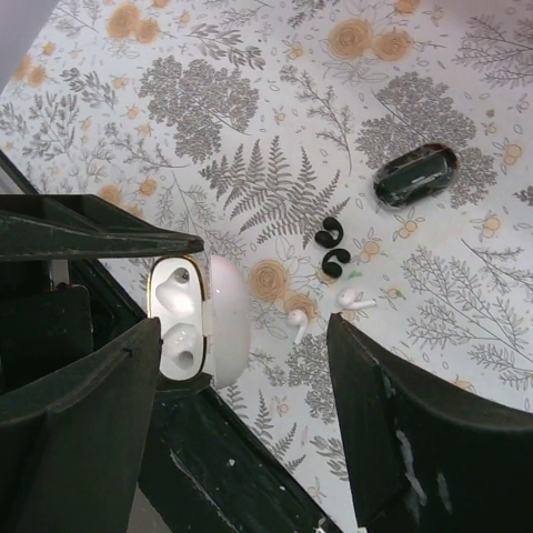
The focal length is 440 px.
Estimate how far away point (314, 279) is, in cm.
39.3
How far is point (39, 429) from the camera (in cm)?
6.5
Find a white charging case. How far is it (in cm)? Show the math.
Pixel: (201, 310)
Endpoints: (196, 262), (200, 370)
Size in pixels = sqrt((200 - 196)^2 + (370 - 262)^2) = 108 px
True size ≈ 4.4 cm
Depth = focal length * true size / size in pixels = 440 * 4.4 / 108 = 17.9 cm
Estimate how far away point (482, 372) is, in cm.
33.4
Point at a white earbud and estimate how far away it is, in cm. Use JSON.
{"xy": [298, 317], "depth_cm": 39.0}
